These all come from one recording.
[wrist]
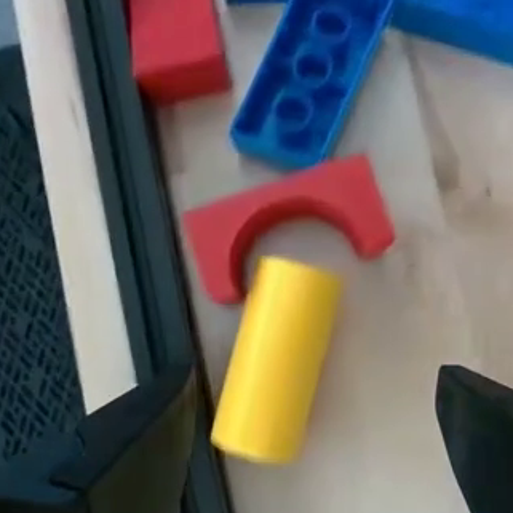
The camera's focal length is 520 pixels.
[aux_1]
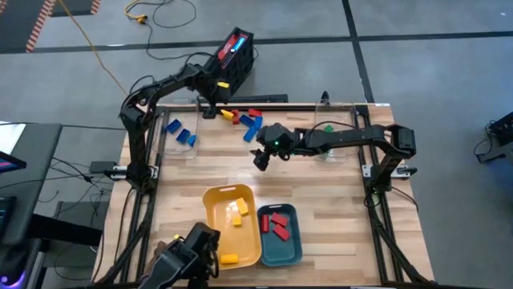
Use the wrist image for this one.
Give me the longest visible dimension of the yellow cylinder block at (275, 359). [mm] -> It's 61 mm long.
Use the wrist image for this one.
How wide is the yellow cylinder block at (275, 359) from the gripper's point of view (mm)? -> My estimate is 29 mm.
